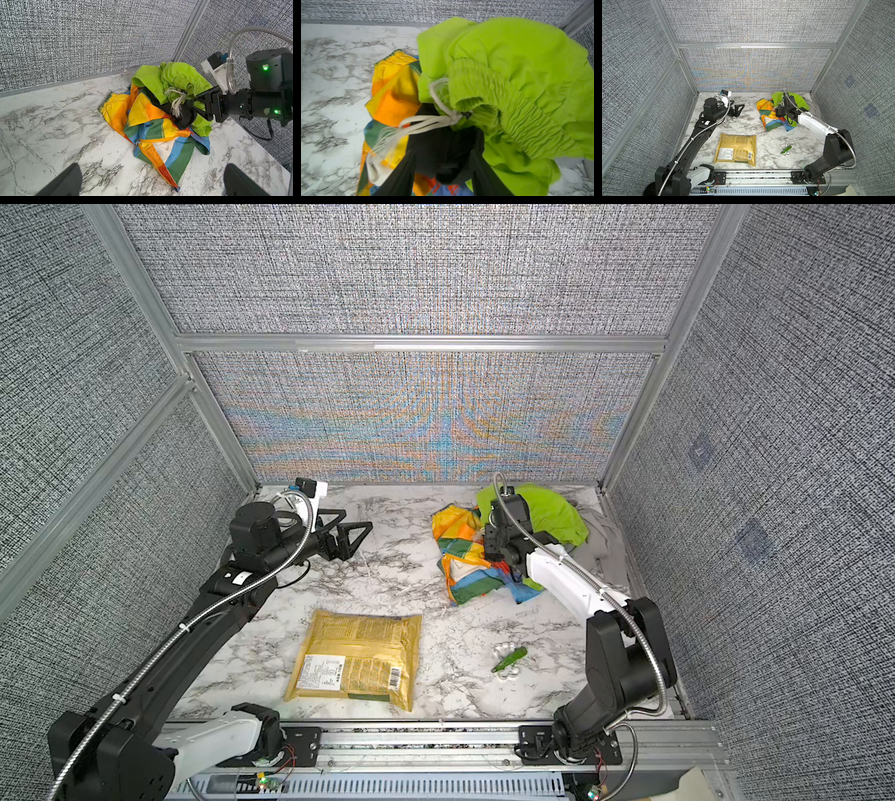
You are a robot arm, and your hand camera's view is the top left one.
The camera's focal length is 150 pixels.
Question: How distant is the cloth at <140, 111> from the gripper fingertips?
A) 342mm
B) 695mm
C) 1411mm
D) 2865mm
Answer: A)

